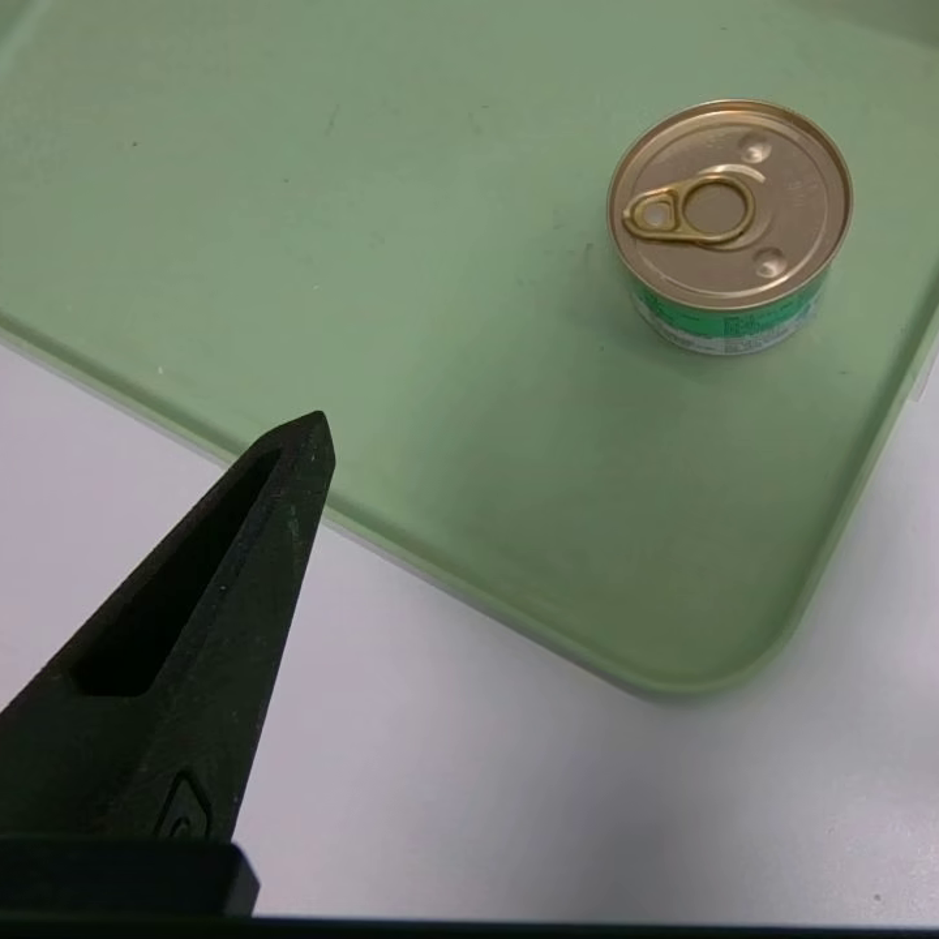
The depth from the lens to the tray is 302 mm.
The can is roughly 64 mm across.
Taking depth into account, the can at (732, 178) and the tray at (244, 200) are 177 mm apart.
